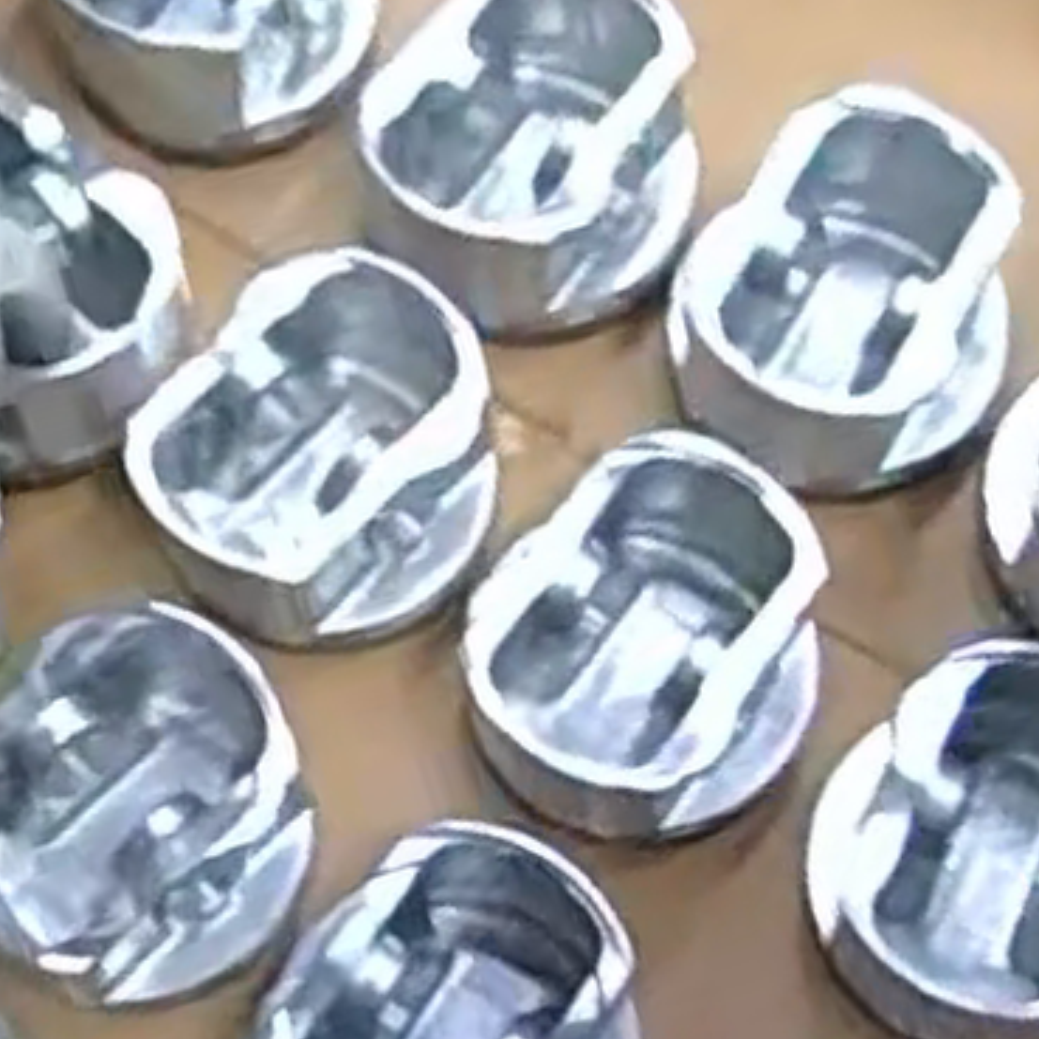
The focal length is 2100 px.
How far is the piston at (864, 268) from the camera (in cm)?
58.2
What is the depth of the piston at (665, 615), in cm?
55.0
